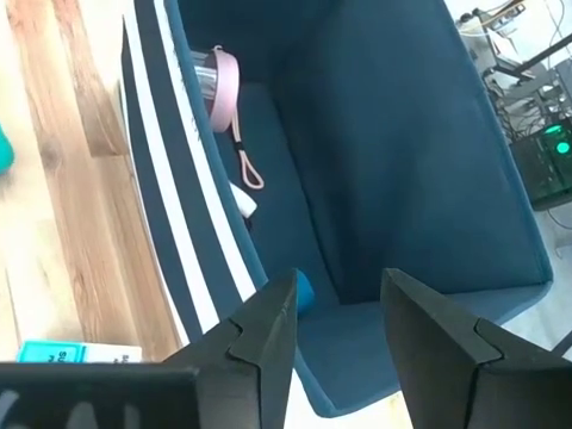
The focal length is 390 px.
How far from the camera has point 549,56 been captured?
2790 mm

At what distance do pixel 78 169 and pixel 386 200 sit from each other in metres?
0.33

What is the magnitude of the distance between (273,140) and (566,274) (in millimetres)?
2906

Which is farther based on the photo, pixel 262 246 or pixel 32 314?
pixel 262 246

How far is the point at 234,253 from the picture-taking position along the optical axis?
0.616 feet

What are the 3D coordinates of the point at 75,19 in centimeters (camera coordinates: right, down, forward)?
(-24.0, -22.3, 45.3)

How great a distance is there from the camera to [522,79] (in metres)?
2.92

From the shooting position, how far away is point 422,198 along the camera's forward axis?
40.3 cm

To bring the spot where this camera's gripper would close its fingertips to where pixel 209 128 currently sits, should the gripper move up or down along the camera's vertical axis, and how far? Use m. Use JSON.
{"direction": "up", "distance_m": 0.062}

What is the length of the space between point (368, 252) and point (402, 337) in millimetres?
367

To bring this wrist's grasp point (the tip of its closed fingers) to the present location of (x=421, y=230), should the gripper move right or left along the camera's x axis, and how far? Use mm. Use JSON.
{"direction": "right", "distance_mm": 126}

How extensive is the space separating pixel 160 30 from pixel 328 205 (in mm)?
321

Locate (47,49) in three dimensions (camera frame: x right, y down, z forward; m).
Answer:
(-0.256, -0.177, 0.425)

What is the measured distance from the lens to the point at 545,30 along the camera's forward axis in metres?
2.83

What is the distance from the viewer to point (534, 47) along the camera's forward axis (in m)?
2.90

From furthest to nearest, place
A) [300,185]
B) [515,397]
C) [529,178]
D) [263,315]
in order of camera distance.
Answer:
[529,178] > [300,185] > [263,315] > [515,397]

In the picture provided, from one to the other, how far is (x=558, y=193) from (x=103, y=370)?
2964 millimetres

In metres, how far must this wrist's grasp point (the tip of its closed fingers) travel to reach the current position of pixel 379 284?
0.34

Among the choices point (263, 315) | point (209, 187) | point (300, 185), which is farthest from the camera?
point (300, 185)

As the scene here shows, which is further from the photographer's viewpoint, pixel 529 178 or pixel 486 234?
pixel 529 178

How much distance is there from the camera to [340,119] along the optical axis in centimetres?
49.2

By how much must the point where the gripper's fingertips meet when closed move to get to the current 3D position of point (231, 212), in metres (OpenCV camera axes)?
(-0.041, -0.020, 0.074)

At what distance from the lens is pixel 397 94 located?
0.43 metres

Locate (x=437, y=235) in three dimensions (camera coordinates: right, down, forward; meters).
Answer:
(0.154, 0.021, 0.384)

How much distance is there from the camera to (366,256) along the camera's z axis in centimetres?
45.1

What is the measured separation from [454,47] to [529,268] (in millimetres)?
233

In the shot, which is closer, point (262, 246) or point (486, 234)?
point (486, 234)
